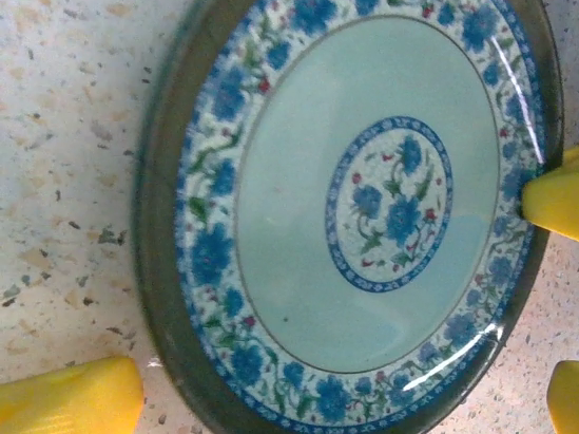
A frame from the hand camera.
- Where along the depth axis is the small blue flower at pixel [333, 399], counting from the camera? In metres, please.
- 0.128 m
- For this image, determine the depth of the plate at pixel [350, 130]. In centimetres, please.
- 11.9 cm
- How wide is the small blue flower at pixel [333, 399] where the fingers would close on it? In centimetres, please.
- 1.0 cm
